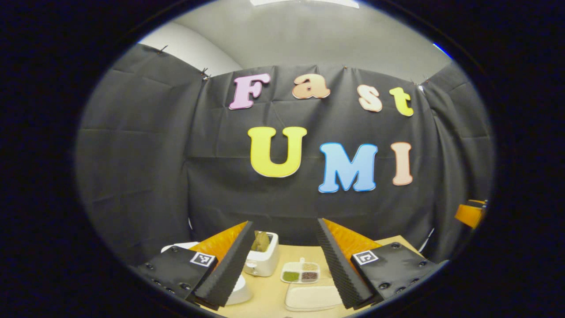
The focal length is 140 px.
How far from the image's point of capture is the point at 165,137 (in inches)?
26.87

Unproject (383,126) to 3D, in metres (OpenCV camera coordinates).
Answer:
(0.645, -0.252, 0.718)

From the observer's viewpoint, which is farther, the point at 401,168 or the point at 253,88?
the point at 253,88

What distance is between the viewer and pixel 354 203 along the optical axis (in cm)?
70.6

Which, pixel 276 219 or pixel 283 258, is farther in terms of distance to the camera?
pixel 276 219

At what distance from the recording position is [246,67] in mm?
2120

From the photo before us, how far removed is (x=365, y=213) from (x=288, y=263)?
543mm

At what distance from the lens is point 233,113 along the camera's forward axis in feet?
2.88

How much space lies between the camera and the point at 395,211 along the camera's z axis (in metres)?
0.65

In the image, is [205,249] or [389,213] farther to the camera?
[389,213]

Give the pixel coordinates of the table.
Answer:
(269,291)

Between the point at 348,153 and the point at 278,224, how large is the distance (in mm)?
626

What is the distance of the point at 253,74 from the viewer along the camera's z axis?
0.89 meters

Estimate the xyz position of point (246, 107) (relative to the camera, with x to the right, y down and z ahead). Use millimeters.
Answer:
(-253, -409, 873)

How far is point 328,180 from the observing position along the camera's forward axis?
750 mm

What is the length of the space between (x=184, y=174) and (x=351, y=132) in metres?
1.18

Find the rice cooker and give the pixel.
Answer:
(240, 287)

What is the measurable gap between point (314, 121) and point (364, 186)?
20.87 inches

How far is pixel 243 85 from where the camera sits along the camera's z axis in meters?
0.89
